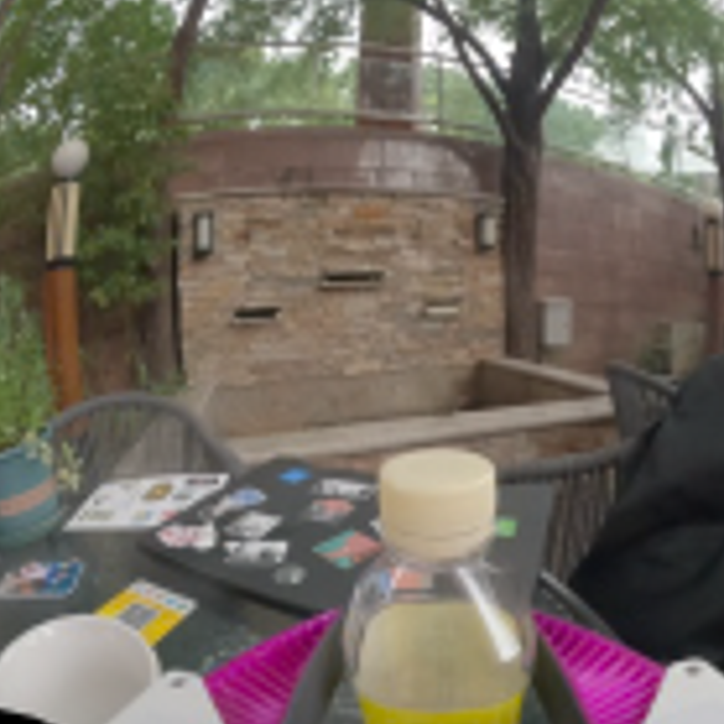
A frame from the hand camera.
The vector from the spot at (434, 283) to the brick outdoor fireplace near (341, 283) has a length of 74.4 cm.
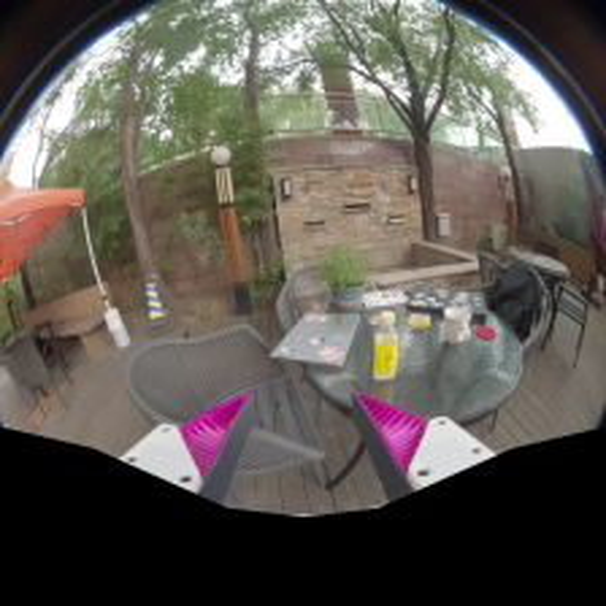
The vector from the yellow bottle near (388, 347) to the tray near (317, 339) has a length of 28.3 cm.
